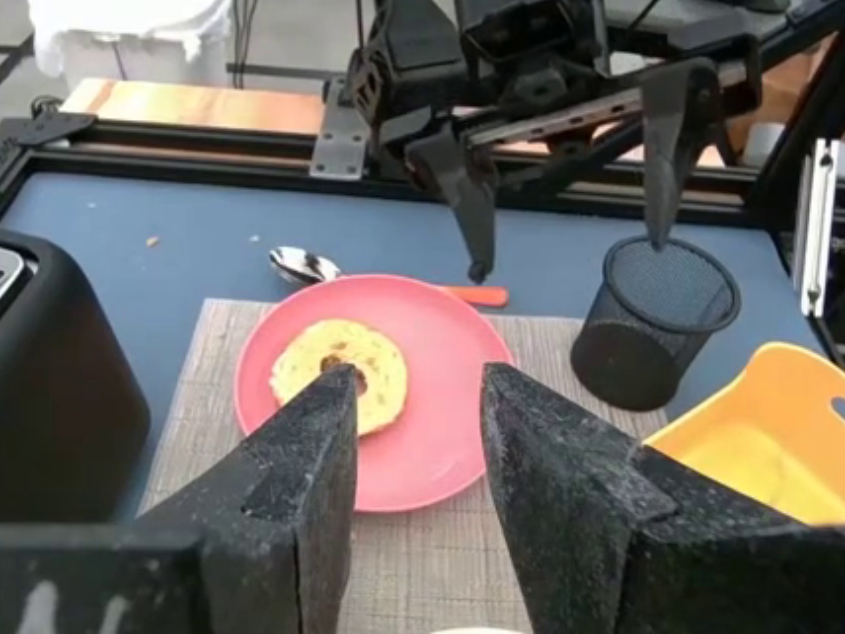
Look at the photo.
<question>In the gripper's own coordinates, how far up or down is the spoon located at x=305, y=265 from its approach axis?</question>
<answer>down: 11.5 cm</answer>
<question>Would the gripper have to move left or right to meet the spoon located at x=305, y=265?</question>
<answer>left</answer>
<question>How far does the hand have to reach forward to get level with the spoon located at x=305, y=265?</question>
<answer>41.8 cm</answer>
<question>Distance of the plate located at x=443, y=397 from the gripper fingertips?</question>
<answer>36.8 cm</answer>
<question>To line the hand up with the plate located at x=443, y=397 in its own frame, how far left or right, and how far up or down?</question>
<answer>right: 4.1 cm; down: 18.4 cm</answer>
